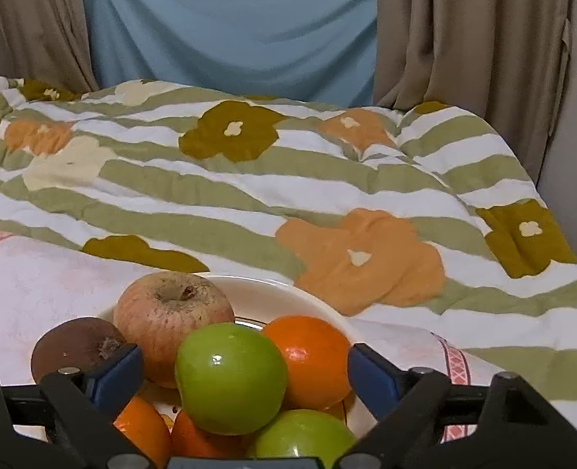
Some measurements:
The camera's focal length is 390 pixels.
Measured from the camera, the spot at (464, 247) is 62.1 centimetres away.
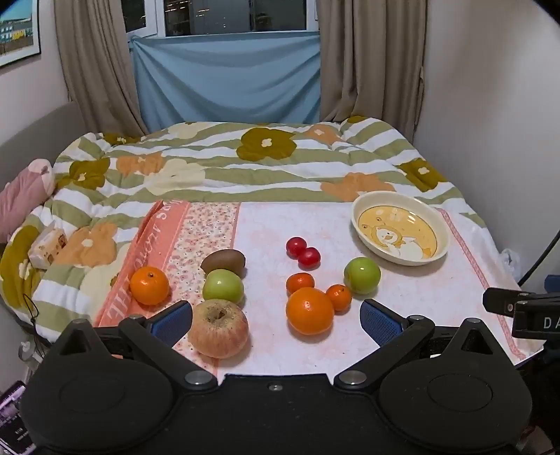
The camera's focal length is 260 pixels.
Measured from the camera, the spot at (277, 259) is 41.2 centimetres away.
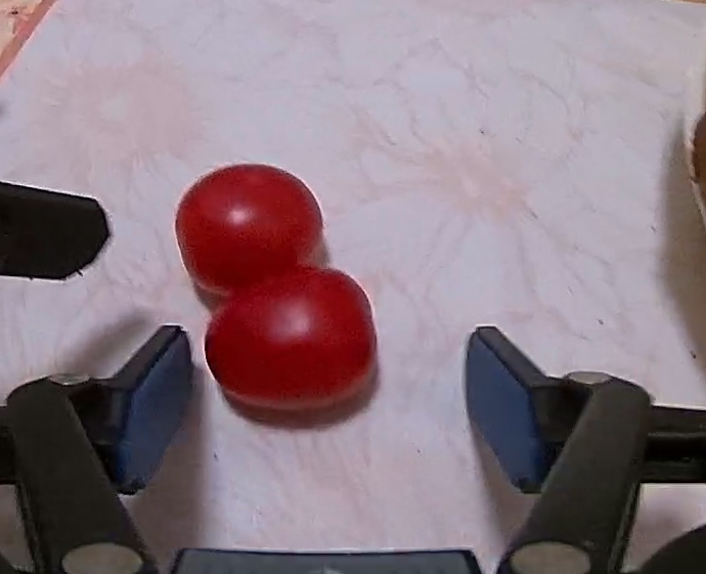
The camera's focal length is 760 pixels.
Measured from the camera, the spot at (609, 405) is 9.1 centimetres away.
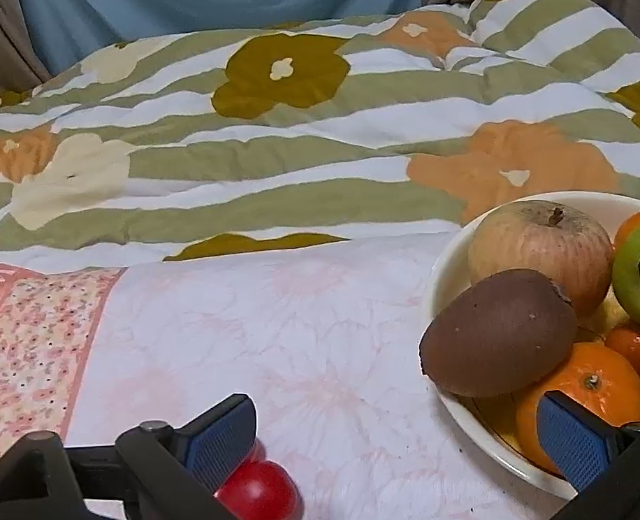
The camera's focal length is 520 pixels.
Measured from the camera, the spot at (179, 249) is 66.6 centimetres away.
